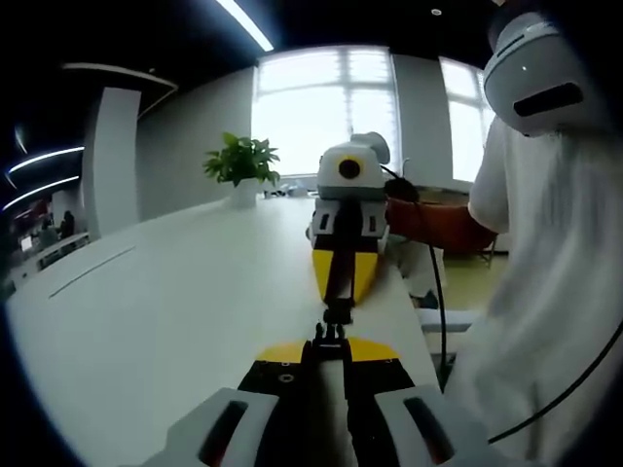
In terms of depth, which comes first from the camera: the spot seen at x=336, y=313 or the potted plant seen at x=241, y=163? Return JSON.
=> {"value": "spot seen at x=336, y=313"}
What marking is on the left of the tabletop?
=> There is a thin dark line running across the white surface.
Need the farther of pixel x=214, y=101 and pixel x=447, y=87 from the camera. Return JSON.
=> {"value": "pixel x=214, y=101"}
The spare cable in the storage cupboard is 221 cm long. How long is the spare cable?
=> 221 cm
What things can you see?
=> Grippers, a table, a plant, windows, a person in a headset, cables
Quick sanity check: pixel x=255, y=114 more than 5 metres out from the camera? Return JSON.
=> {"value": false}
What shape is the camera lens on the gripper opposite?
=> Round
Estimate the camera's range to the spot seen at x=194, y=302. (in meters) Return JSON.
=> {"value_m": 0.17}
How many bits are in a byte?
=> Eight
